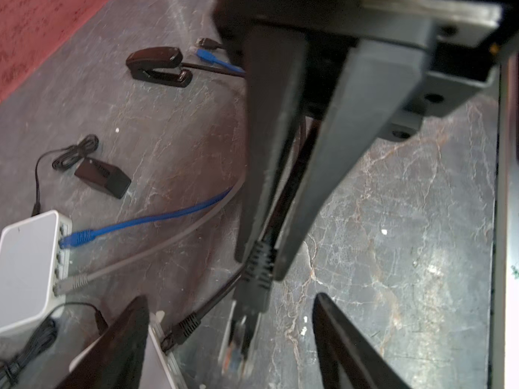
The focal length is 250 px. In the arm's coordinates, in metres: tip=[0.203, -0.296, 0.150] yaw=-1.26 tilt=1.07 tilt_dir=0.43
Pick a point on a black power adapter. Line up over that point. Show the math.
Black power adapter: at (102, 176)
Where the gripper would land: (228, 310)
Gap right in the picture ≈ -0.163 m
Gap up in the picture ≈ 0.137 m
Picture right, in the arm's axes = (cos(yaw), sin(yaw)) = (cos(-1.26), sin(-1.26)) = (0.306, -0.952)
Picture up, in the arm's axes = (-sin(yaw), cos(yaw)) = (0.952, 0.306)
Move = gap right × picture right + gap up × picture up = -0.163 × (0.306, -0.952) + 0.137 × (0.952, 0.306) = (0.081, 0.197) m
Target = tip + move = (0.203, -0.296) + (0.081, 0.197) = (0.284, -0.099) m
Distance to move = √(0.081² + 0.197²) = 0.213 m
Already lined up (within 0.02 m)? 0.213 ≥ 0.02, so no
